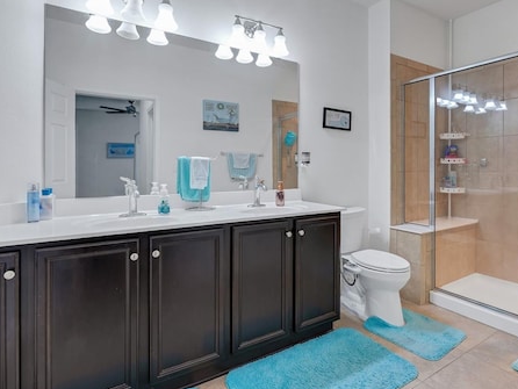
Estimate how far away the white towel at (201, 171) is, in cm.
198.9
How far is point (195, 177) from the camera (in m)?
1.979
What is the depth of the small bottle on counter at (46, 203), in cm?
157.3
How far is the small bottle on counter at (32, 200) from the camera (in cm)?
150.4
